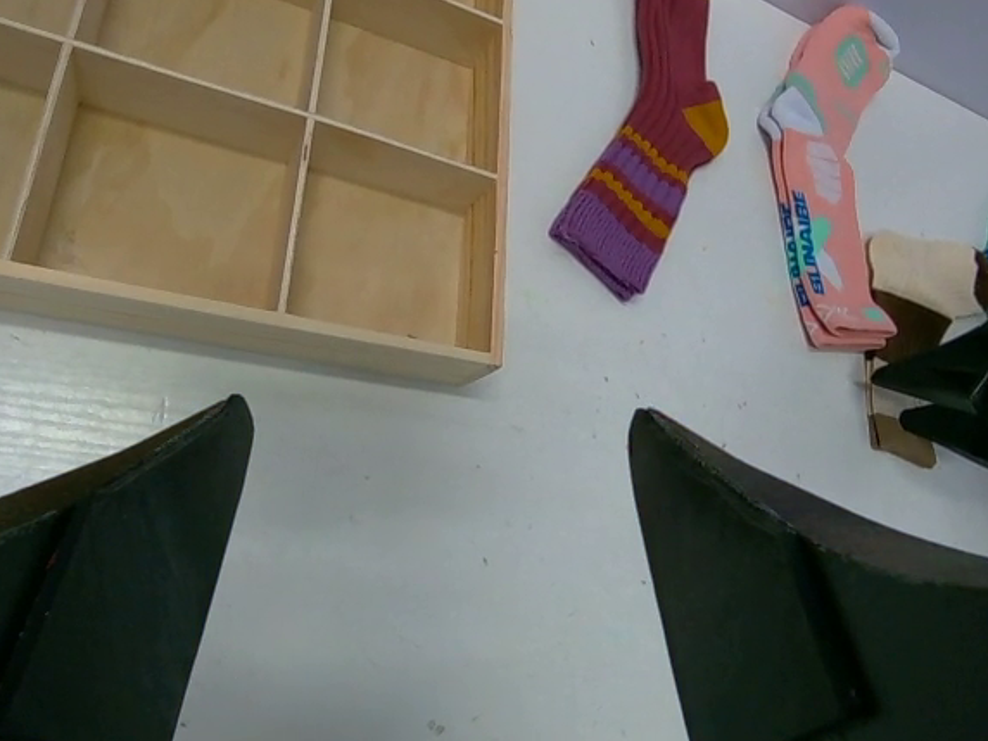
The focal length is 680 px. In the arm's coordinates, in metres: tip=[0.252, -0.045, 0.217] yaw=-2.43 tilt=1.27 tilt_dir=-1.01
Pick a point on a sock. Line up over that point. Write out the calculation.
Sock: pixel (615, 223)
Where the gripper would land: (263, 507)
Gap right in the picture ≈ 0.207 m
Gap up in the picture ≈ 0.199 m
Picture right, in the arm's axes = (cos(yaw), sin(yaw)) = (cos(-2.43), sin(-2.43)) = (-0.757, -0.653)
Picture up, in the arm's axes = (-sin(yaw), cos(yaw)) = (0.653, -0.757)
Move = gap right * picture right + gap up * picture up = 0.207 * (-0.757, -0.653) + 0.199 * (0.653, -0.757) = (-0.027, -0.286) m
Goal = tip + move = (0.252, -0.045) + (-0.027, -0.286) = (0.225, -0.331) m
Distance to move = sqrt((-0.027)^2 + (-0.286)^2) = 0.287 m
Lined up to begin with (within 0.02 m)? 0.287 >= 0.02, so no
